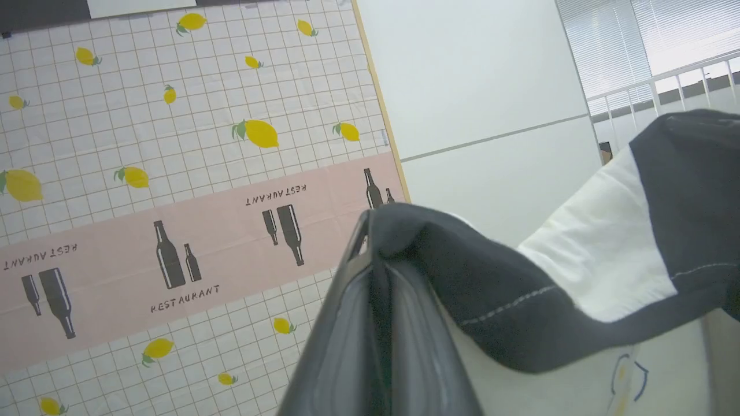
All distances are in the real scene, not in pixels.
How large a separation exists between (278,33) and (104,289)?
869 millimetres

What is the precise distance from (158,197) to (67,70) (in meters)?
0.414

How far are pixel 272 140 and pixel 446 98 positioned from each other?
2.407 feet

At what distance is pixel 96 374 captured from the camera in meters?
0.692

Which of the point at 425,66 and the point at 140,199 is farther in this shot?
the point at 425,66

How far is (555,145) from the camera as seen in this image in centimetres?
131.9

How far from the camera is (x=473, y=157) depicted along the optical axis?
3.938ft

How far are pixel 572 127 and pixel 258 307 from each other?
1568mm

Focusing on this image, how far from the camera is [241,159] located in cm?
81.8

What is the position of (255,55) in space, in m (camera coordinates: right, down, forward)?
(-0.340, -0.431, 0.840)

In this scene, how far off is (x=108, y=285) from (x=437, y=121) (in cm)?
119.4

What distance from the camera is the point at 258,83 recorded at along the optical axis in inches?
33.07

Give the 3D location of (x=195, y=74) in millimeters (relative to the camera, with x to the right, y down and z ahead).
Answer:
(-494, -357, 795)

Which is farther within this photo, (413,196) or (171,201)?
(413,196)

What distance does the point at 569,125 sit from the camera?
4.413 ft

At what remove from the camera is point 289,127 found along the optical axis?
2.816 ft

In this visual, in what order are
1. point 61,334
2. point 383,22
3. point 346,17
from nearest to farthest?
point 61,334 < point 346,17 < point 383,22

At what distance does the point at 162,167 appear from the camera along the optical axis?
0.763 meters

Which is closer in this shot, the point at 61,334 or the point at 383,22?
the point at 61,334

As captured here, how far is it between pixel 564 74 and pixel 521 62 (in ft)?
0.872

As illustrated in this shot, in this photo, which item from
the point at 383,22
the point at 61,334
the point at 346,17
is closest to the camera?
the point at 61,334

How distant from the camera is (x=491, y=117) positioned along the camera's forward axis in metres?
1.229

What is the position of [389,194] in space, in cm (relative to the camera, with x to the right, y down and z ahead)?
(7.0, -1.4, 91.9)
